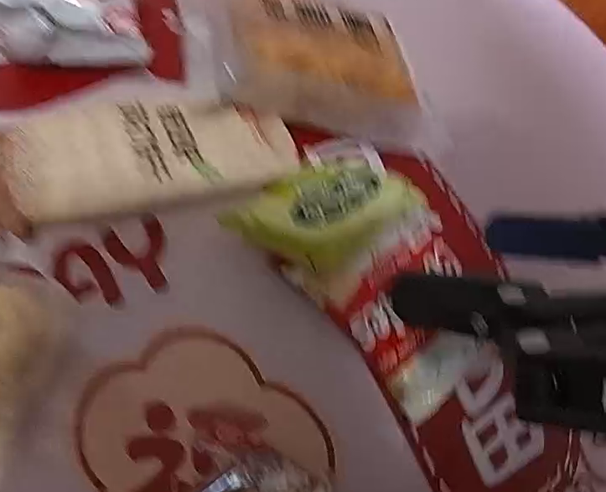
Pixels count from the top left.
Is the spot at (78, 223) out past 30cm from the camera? no
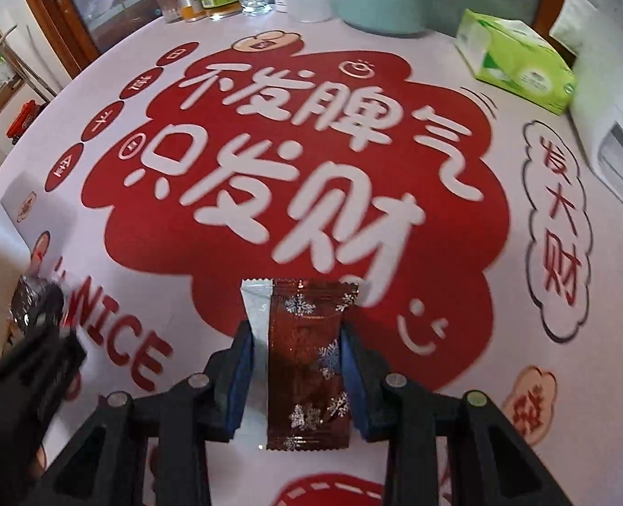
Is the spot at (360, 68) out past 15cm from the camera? yes
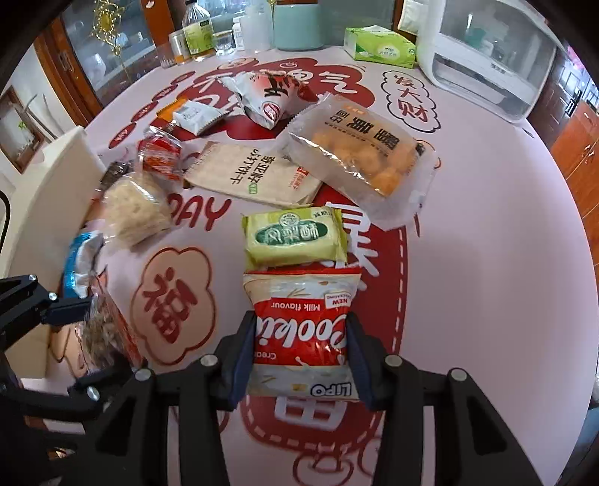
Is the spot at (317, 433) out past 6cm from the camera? yes
